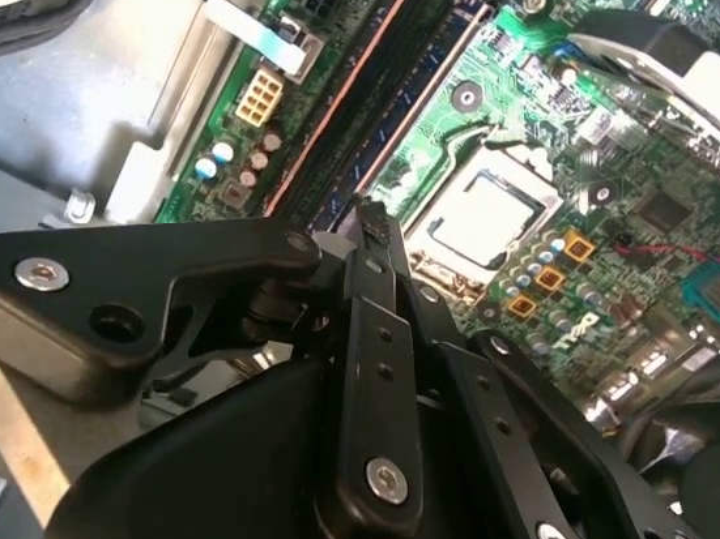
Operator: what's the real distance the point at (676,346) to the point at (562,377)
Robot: approximately 5.7 cm
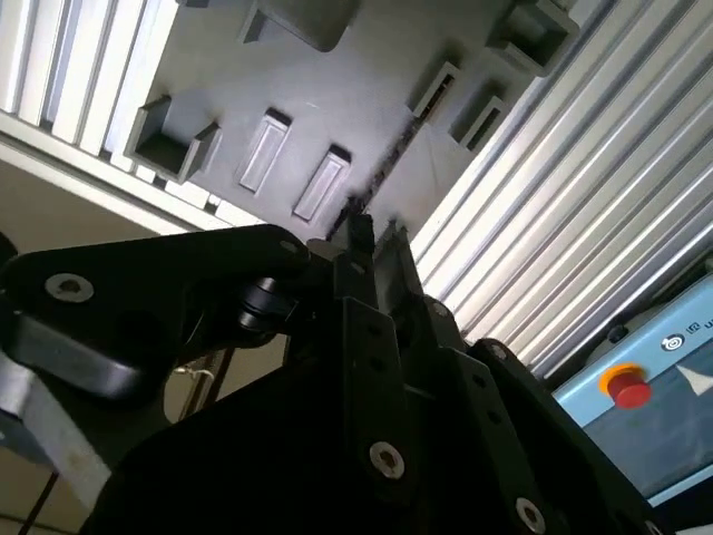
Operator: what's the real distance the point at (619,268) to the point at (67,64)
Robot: approximately 42.9 cm
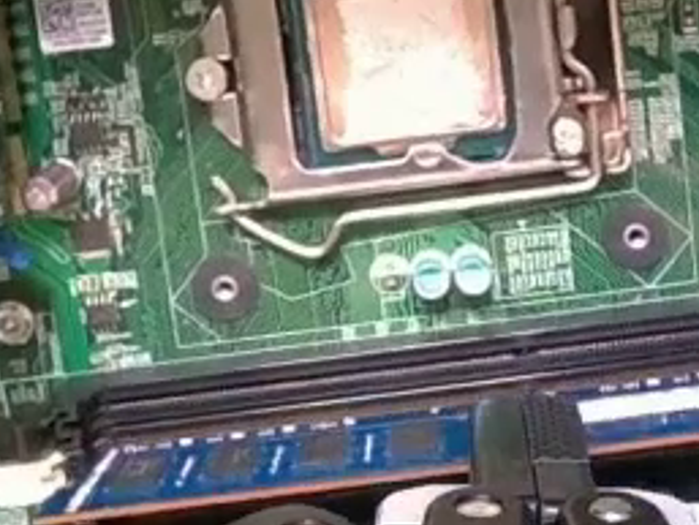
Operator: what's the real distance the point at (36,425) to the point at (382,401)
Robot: approximately 5.9 cm
